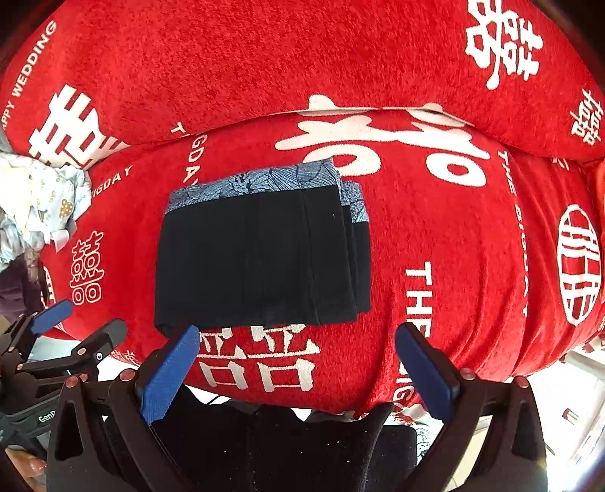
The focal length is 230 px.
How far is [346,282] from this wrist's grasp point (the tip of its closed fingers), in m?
0.124

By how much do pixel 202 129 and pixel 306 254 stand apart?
0.309 m

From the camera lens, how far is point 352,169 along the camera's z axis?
322mm

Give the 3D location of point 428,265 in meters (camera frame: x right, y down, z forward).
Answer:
(0.186, 0.006, 0.292)

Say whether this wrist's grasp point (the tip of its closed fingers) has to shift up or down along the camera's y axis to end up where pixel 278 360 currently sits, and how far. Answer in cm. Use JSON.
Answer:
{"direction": "down", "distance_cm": 10.7}

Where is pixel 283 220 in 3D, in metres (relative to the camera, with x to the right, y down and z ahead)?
(-0.016, -0.046, 0.263)

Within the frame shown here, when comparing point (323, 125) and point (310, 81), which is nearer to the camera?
point (310, 81)

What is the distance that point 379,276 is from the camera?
30.2 centimetres

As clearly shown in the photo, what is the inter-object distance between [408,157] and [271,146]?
221 millimetres

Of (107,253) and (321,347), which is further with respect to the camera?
(107,253)

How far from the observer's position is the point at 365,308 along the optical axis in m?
0.261

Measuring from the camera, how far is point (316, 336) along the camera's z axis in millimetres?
308

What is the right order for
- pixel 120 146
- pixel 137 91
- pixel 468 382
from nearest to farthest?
1. pixel 468 382
2. pixel 137 91
3. pixel 120 146

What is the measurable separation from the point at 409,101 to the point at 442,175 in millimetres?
135

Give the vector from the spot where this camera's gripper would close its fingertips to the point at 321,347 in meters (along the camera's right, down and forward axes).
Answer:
(0.034, 0.083, 0.177)

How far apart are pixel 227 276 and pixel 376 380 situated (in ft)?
0.826

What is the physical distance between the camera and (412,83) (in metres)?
0.235

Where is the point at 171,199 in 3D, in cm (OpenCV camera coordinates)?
(-18.3, -9.0, 30.1)

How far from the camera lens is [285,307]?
9.64 inches

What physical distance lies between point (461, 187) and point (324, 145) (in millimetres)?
234

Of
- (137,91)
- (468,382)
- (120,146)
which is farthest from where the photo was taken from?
(120,146)

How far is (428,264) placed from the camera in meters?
0.292

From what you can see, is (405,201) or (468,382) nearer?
(468,382)

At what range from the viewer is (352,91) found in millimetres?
275

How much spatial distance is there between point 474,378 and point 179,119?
48.1cm

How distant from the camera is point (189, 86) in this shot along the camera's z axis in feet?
0.825

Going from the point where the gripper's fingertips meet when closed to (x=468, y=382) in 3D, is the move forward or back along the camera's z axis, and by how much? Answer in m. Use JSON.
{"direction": "back", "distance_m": 0.067}
